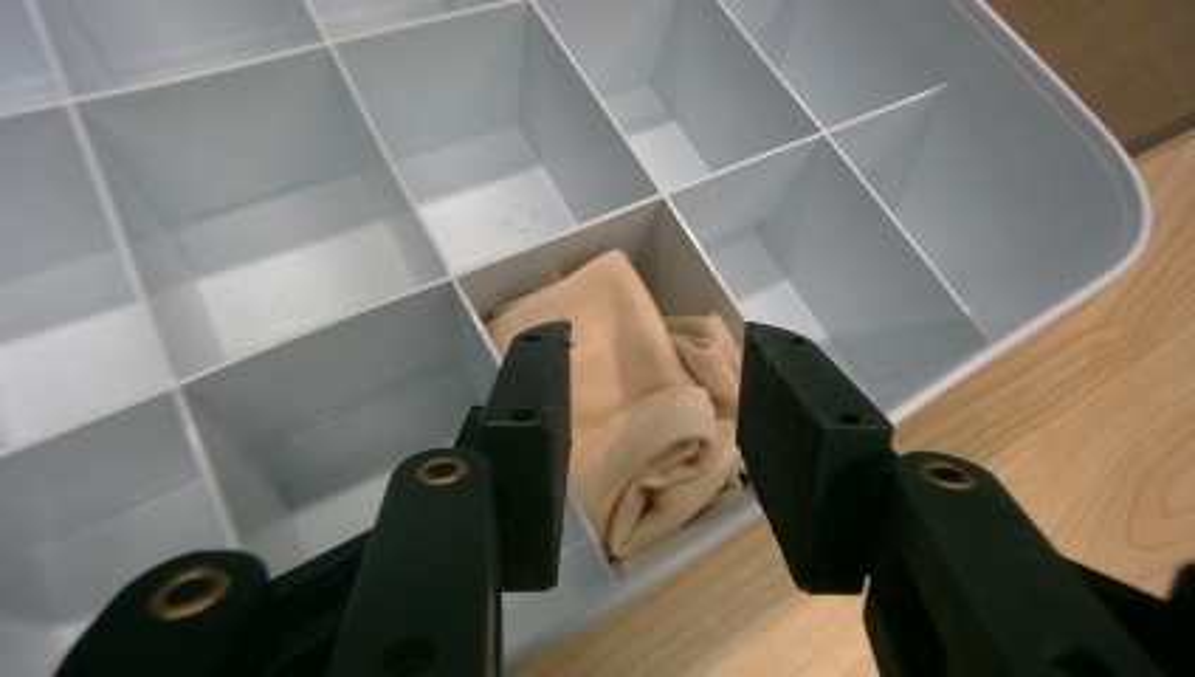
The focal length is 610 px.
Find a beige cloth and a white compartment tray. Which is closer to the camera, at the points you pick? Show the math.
Beige cloth: at (658, 461), depth: about 14.0 cm
White compartment tray: at (305, 176), depth: about 19.9 cm
Comparison: 14.0 < 19.9
Closer to the camera: beige cloth
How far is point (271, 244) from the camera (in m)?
0.20
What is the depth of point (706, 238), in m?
0.21
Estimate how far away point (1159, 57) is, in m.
0.34
